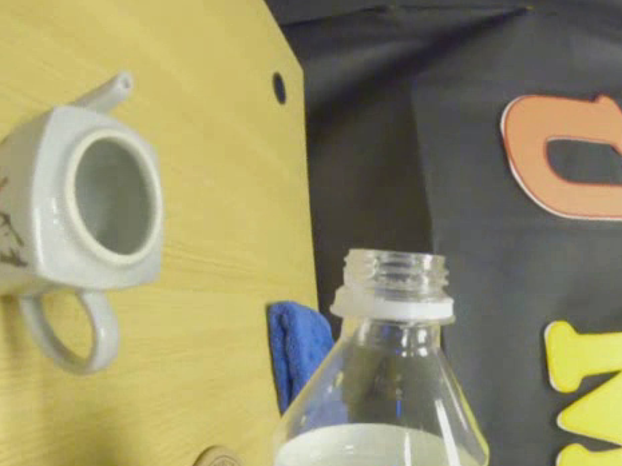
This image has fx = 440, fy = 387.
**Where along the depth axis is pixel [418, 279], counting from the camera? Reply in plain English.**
The z-distance from the camera to pixel [418, 279] is 100 millimetres.

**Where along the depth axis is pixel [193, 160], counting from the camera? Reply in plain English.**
The z-distance from the camera to pixel [193, 160] is 338 millimetres.

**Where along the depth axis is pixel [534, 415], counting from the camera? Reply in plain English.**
The z-distance from the camera to pixel [534, 415] is 473 millimetres.

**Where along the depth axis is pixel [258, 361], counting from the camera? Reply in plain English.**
The z-distance from the camera to pixel [258, 361] is 377 millimetres.

